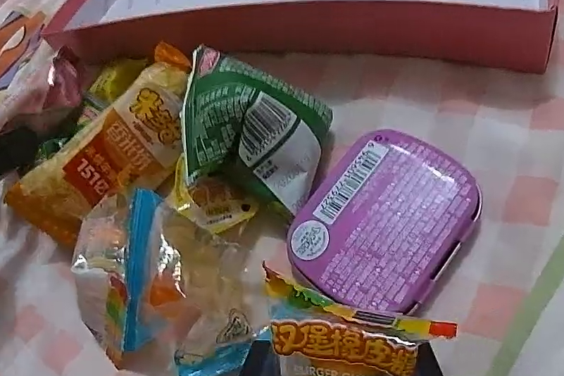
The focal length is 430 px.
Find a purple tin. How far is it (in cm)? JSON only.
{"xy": [393, 211], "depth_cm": 13.0}
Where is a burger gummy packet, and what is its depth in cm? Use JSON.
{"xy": [346, 364], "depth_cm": 10.6}
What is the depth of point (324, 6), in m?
0.144
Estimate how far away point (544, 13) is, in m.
0.119
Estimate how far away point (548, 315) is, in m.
0.117
